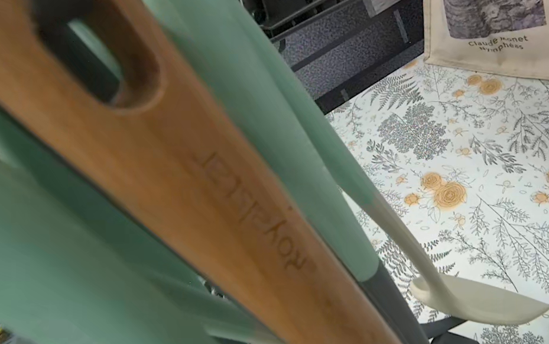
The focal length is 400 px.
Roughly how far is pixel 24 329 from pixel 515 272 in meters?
0.436

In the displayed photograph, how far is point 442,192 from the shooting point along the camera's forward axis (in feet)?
1.695

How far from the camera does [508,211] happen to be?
1.434 ft

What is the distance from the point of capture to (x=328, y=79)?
82.8 cm

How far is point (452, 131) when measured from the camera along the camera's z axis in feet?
1.895

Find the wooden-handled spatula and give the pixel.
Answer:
(167, 156)

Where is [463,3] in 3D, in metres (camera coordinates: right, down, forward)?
(0.279, -0.237, 0.536)

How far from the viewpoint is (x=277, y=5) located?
0.241m

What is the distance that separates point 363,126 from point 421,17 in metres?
0.280

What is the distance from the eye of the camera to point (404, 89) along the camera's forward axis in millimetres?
721

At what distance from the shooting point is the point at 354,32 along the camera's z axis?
78.5 cm

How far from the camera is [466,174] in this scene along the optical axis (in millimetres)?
509

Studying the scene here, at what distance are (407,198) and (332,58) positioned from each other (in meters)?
0.371

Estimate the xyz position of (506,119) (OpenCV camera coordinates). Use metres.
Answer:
(0.345, -0.072, 0.529)
